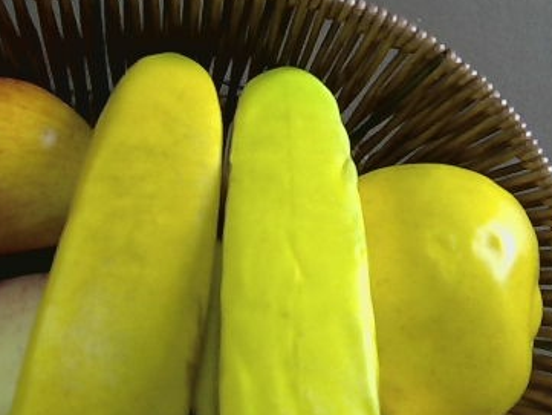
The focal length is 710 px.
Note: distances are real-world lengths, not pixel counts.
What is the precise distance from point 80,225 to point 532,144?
0.138m

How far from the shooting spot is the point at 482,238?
189mm

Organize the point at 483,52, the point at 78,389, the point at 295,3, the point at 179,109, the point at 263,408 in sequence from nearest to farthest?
the point at 263,408
the point at 78,389
the point at 179,109
the point at 295,3
the point at 483,52

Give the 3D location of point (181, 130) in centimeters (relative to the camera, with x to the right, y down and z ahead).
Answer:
(-2.3, -1.8, 16.7)

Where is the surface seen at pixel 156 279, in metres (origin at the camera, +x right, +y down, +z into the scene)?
(-0.026, 0.015, 0.152)

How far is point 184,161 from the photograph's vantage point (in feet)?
0.536

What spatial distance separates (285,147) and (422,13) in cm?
13.7

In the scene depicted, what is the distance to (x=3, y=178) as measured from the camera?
18.7 cm

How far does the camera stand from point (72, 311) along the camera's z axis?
0.491 feet

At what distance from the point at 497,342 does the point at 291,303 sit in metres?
0.085

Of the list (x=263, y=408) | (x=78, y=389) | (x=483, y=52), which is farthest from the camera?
(x=483, y=52)

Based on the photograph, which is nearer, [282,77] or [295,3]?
[282,77]

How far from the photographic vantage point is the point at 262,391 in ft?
0.394

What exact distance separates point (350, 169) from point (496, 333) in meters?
0.071

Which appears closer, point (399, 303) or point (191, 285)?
point (191, 285)

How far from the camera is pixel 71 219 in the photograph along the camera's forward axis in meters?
0.162

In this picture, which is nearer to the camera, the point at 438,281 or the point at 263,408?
the point at 263,408

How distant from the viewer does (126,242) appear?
6.07 inches

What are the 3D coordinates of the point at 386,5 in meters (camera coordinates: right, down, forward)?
(0.040, -0.073, 0.254)

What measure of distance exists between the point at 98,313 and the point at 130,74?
0.066 meters

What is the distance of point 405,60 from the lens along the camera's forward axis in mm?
218

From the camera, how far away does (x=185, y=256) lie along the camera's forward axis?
0.155 meters
